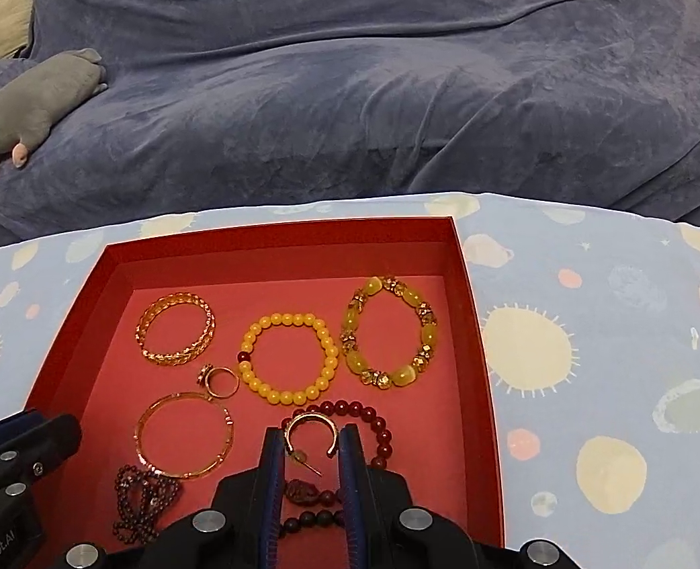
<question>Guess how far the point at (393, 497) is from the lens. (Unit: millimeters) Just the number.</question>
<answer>81</answer>
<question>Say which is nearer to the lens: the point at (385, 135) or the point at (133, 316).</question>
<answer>point at (133, 316)</answer>
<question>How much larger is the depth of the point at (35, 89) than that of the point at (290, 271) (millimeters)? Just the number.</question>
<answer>454</answer>
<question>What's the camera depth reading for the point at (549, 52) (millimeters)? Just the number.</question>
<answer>786</answer>
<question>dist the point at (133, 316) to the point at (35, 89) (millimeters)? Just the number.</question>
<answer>925</answer>
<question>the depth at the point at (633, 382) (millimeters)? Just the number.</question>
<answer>210</answer>
